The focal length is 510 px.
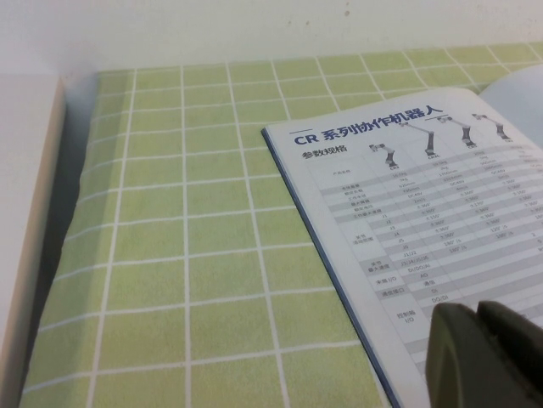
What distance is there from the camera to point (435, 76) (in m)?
0.566

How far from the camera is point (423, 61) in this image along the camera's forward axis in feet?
1.960

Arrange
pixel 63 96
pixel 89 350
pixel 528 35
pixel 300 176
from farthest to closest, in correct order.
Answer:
pixel 528 35 > pixel 63 96 > pixel 300 176 > pixel 89 350

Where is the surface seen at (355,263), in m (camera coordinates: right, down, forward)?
(0.057, 0.035, 0.342)

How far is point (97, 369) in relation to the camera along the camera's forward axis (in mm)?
280

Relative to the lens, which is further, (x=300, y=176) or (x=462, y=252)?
(x=300, y=176)

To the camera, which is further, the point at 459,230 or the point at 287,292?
the point at 459,230

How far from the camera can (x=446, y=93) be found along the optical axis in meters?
0.528

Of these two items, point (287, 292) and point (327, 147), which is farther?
point (327, 147)

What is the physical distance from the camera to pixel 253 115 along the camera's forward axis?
1.645 feet

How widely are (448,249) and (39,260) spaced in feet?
0.983

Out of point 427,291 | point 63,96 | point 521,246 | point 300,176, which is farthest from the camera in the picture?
point 63,96

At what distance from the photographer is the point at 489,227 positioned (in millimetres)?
367

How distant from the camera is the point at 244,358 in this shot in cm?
28.6

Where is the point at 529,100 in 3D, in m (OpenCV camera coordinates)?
(0.251, -0.107, 0.499)

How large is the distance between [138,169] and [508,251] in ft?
0.949

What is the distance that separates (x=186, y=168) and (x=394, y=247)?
0.184 meters

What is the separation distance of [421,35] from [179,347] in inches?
19.32

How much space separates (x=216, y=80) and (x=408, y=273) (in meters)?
0.327

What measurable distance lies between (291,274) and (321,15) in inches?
14.30

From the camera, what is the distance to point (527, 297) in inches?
12.57

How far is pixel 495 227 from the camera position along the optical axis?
0.367 meters

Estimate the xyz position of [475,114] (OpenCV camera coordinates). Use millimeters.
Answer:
(196, -93, 491)
